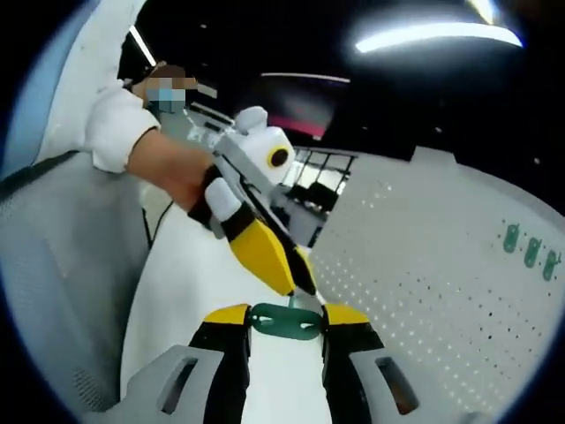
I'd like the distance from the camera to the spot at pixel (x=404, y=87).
About 59.7 inches.
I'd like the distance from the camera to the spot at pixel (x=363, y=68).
About 65.2 inches.
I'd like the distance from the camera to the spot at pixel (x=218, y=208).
About 5.4 inches.
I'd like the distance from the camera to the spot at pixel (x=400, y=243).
About 11.8 inches.
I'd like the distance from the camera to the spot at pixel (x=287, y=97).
About 30.0 inches.
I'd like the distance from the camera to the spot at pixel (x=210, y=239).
About 17.8 inches.
